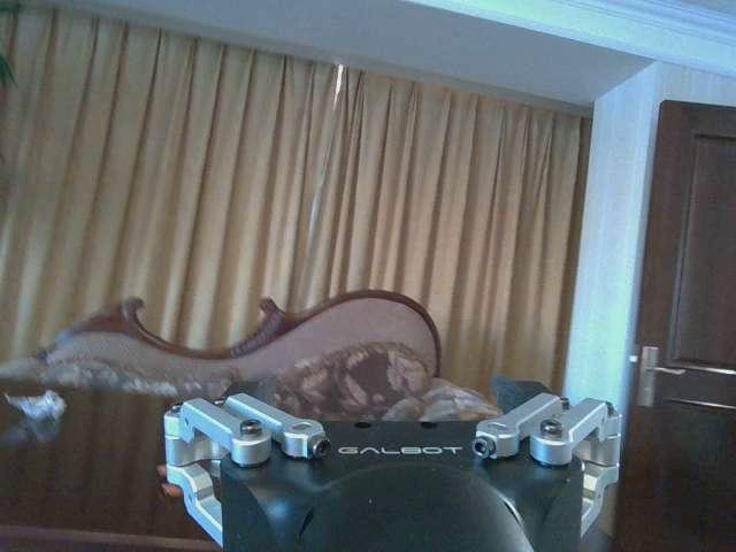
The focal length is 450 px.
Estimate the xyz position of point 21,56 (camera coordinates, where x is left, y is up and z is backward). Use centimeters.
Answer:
(178.6, 115.8, -232.8)

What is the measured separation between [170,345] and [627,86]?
2.415 meters

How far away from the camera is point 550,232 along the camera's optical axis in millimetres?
2743

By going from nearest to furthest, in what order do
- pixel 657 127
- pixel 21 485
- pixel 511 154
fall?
pixel 21 485
pixel 657 127
pixel 511 154

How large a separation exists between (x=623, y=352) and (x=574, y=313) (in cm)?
45.4

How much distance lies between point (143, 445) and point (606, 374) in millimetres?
1939

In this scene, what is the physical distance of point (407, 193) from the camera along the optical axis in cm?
263.8

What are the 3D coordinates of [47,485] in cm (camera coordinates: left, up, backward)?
(30.3, -19.9, -42.7)

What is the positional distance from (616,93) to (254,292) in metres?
2.113

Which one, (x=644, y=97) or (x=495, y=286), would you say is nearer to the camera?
(x=644, y=97)

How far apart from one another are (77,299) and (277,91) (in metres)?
1.562

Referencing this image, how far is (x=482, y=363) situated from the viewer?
266.3cm

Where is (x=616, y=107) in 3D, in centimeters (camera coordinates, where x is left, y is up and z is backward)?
(-124.0, 83.7, -217.8)

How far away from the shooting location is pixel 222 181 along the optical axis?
2.463 metres

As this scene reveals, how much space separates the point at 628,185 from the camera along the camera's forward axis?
2.001 metres

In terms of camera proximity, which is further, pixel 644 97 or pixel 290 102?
pixel 290 102

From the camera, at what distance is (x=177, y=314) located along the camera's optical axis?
240.4 cm

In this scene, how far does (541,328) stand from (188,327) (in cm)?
203.8

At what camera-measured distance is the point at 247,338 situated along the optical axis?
1966mm

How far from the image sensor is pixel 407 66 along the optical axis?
2436 millimetres

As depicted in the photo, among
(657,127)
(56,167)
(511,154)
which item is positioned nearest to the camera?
(657,127)

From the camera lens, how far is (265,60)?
252.1cm

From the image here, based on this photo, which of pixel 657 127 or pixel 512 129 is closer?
pixel 657 127
